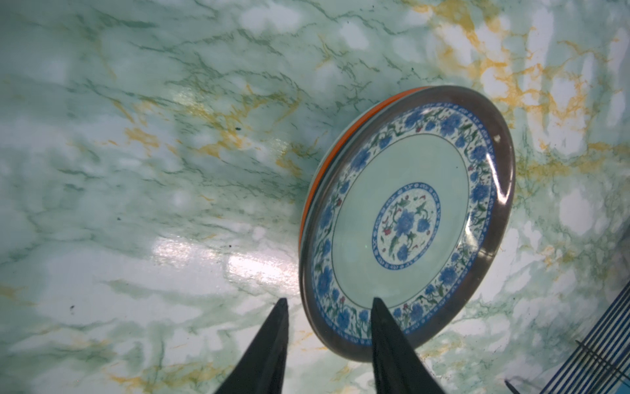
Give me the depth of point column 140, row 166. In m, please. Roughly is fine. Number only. 0.11
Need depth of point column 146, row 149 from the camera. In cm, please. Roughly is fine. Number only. 11
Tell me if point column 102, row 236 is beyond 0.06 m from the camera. yes
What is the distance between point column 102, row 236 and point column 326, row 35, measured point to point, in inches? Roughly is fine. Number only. 6
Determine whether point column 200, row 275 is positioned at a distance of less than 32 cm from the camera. yes
